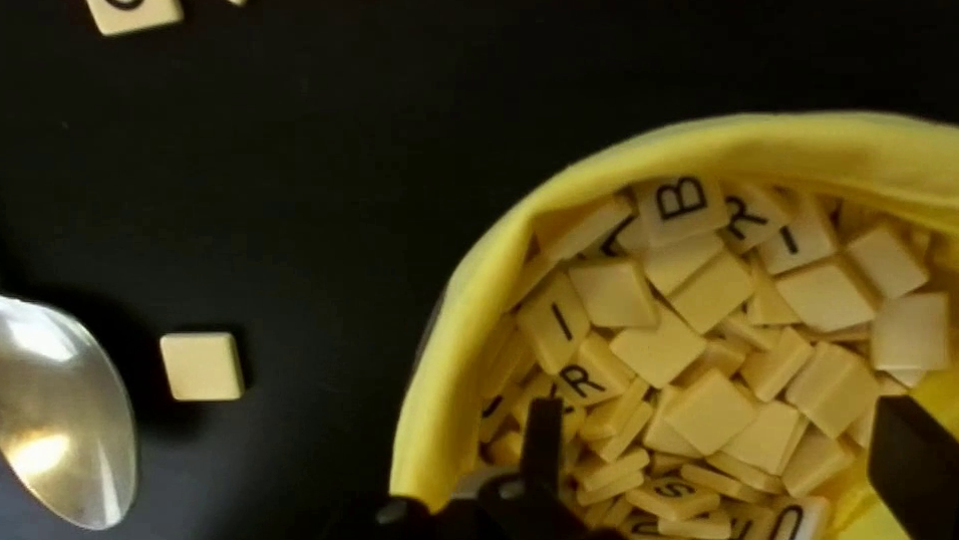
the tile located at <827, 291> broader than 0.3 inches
yes

